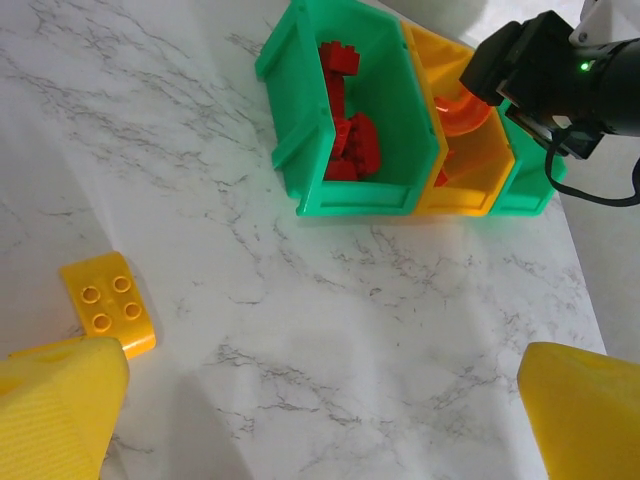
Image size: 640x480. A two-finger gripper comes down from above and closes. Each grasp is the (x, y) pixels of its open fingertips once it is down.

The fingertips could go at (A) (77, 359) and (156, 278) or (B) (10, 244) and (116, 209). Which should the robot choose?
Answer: A

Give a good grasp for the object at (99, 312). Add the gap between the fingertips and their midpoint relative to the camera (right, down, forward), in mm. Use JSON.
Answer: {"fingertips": [[54, 328], [154, 293]], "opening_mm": 54, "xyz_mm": [-121, 41, 224]}

